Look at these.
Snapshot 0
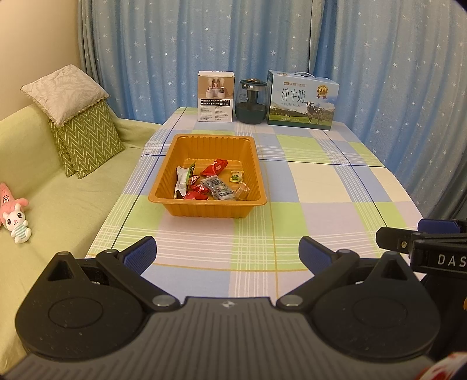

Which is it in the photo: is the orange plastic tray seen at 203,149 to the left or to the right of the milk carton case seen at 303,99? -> left
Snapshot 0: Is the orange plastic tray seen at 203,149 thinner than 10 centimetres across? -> no
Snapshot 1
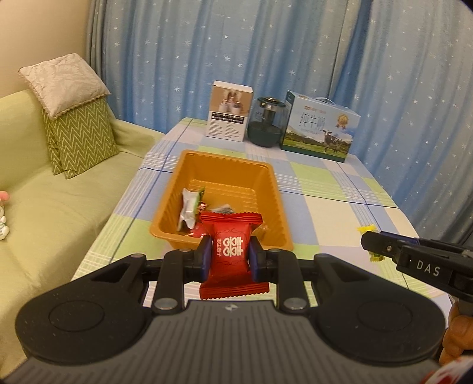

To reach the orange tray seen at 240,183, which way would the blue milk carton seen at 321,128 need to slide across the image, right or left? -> left
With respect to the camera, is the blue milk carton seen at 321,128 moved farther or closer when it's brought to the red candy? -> closer
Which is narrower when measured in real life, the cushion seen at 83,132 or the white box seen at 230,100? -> the white box
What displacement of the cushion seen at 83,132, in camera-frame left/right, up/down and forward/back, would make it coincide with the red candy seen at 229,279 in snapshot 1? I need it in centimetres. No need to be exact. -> right by 77 centimetres, down by 34 centimetres, back by 80 centimetres
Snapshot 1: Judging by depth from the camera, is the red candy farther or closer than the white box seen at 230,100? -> closer
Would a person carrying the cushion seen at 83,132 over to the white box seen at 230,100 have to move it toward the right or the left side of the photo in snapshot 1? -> right
